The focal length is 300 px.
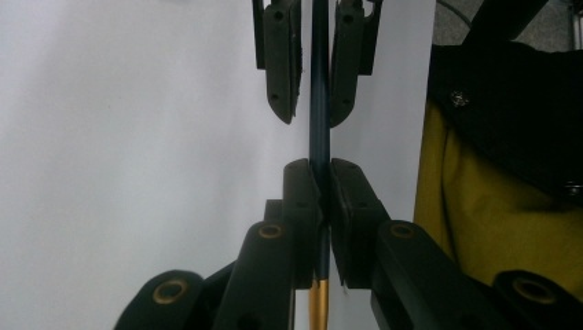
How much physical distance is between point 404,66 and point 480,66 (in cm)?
11.6

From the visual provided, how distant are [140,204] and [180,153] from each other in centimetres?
3.4

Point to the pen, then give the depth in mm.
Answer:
(319, 112), 103 mm

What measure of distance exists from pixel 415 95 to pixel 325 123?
113 mm

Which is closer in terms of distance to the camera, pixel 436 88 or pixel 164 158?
pixel 164 158

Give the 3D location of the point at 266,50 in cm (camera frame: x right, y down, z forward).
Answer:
(-0.9, -3.9, 10.1)

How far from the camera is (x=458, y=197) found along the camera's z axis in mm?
229

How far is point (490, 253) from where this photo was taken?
0.21 metres

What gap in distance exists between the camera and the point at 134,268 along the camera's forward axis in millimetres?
151

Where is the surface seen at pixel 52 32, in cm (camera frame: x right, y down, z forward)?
(-14.4, -8.0, 17.8)

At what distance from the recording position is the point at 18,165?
0.519 feet

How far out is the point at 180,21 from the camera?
0.613ft

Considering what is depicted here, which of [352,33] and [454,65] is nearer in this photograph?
[352,33]

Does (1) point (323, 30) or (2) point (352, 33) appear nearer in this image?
(2) point (352, 33)

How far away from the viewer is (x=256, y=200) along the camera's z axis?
164mm

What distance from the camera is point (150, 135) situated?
0.17 m

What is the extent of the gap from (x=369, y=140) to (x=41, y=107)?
188 millimetres

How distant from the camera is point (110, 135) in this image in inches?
6.54
